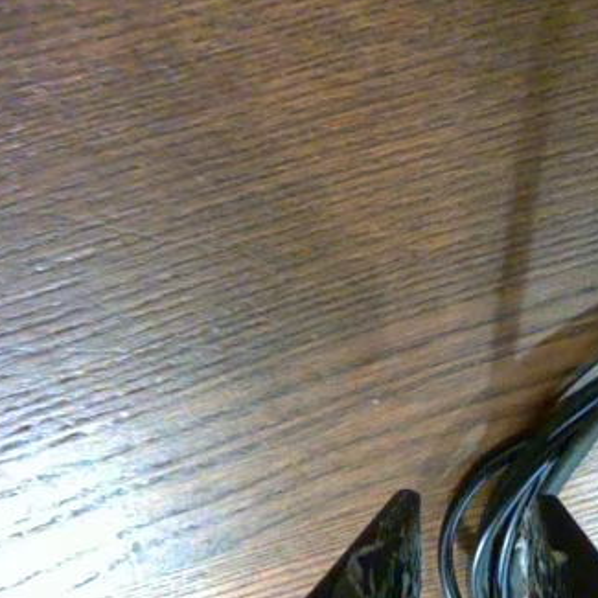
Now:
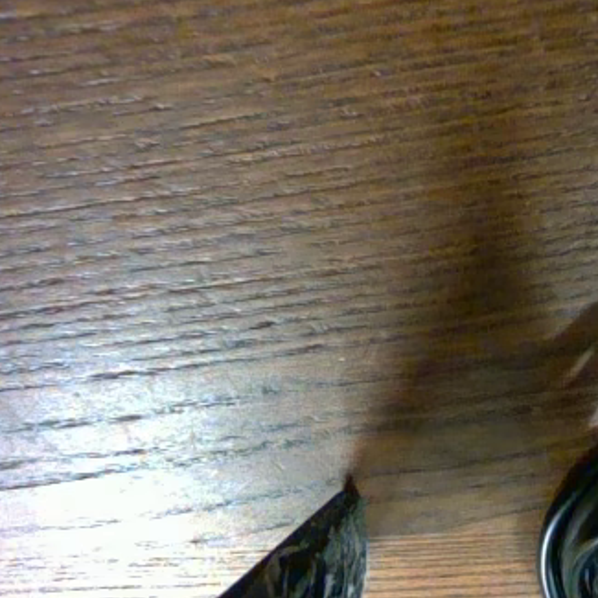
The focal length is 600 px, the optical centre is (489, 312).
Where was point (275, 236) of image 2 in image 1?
[12, 362]
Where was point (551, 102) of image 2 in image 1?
[192, 234]
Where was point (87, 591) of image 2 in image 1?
out of view
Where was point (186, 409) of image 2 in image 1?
out of view
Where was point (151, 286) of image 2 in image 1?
out of view
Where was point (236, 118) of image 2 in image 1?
out of view
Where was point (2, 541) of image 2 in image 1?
out of view
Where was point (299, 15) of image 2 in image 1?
out of view
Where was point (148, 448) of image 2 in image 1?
out of view
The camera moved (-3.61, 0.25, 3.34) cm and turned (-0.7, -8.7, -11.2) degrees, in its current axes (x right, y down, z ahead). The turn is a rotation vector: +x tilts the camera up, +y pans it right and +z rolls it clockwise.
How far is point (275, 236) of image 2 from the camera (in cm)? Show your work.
Match in image 1: (12, 362)
Lens distortion: too large to triangulate
Depth ≈ 7.5 cm
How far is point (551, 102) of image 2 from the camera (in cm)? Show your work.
Match in image 1: (192, 234)
Lens distortion: small
Without the rotation = (192, 234) rotated by (0.7, 8.7, 11.2) degrees = (317, 187)
Disparity in x = 317 − 551 = -234 px
Pixels from centre = 317 − 489 = -172 px
Depth = (focal length × move right − pixels from centre × move ahead) ÷ disparity = (600 × (-3.61) − (-172) × 3.34) ÷ (-234) = (-2166 − (-574.48)) ÷ (-234) = -1591.52 ÷ (-234) = 6.8 cm
